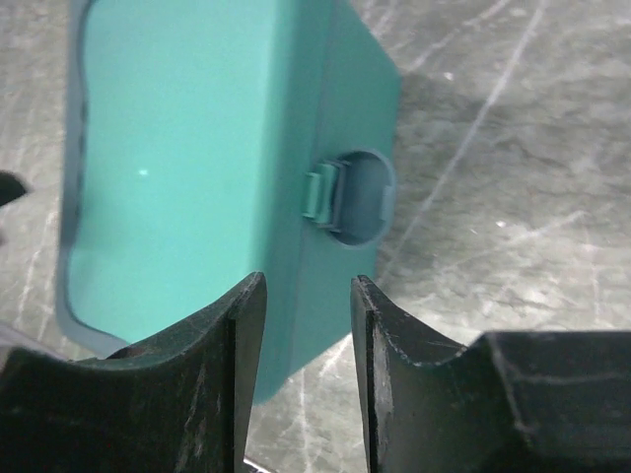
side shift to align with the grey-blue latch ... 0.017 m right
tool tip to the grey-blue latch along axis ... 0.054 m
